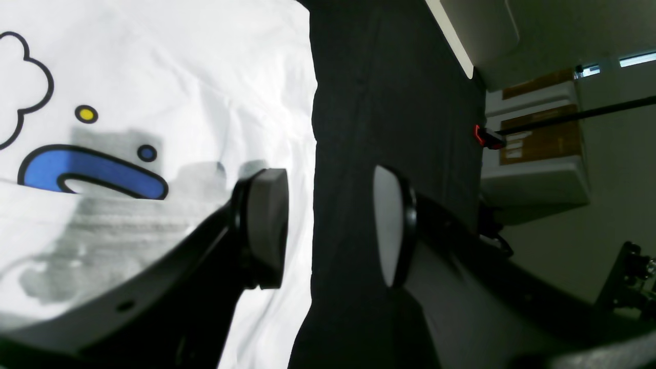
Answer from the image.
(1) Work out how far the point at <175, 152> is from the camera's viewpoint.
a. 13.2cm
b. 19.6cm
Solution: b. 19.6cm
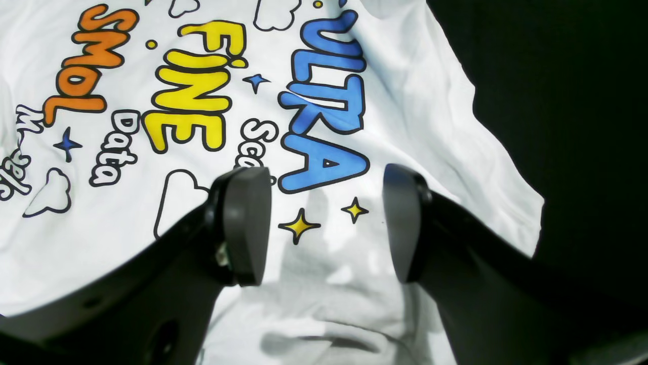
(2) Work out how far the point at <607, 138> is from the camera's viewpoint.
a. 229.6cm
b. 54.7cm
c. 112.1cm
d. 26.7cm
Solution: d. 26.7cm
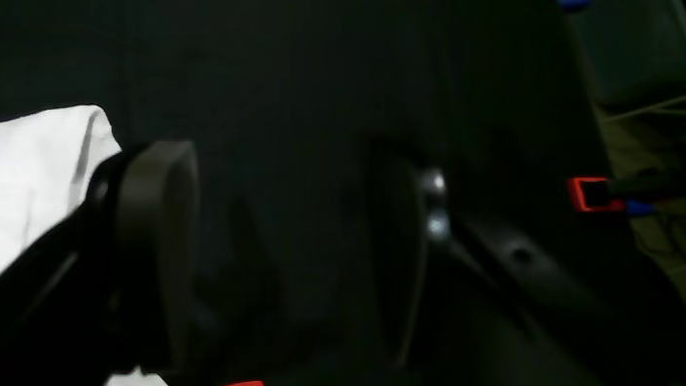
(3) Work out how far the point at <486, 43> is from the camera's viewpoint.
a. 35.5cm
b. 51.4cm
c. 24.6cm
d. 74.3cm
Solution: b. 51.4cm
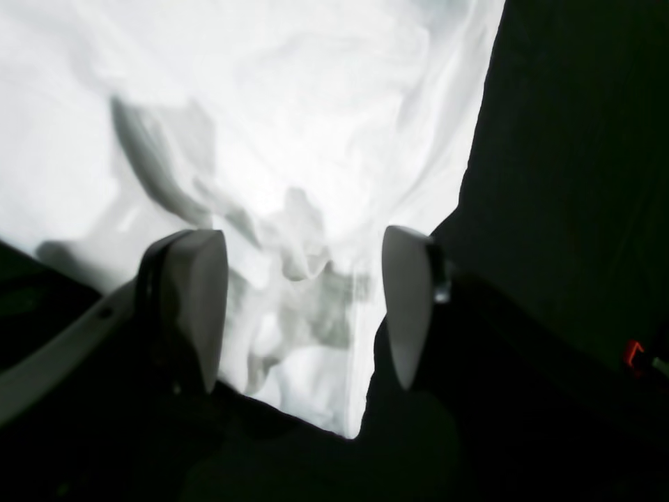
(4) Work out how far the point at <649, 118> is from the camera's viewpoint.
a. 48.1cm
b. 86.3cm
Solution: a. 48.1cm
